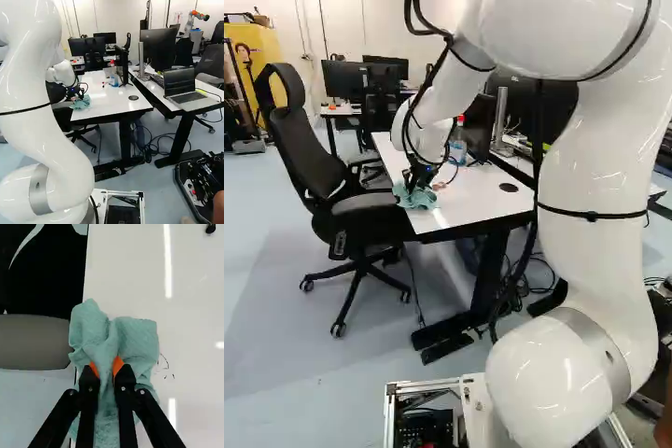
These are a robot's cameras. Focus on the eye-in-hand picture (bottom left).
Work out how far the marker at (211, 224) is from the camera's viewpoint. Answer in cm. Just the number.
26.7

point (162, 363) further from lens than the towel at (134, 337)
Yes

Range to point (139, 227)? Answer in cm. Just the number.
27.2

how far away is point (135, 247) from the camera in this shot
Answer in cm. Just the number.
26.1

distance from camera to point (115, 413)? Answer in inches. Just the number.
5.2

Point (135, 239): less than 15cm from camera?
No

